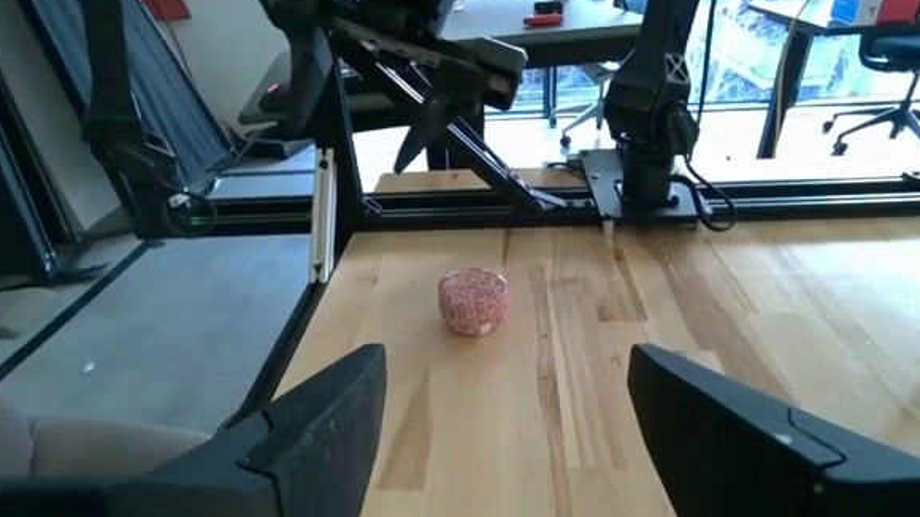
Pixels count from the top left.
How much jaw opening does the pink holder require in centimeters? About 6.0 centimeters.
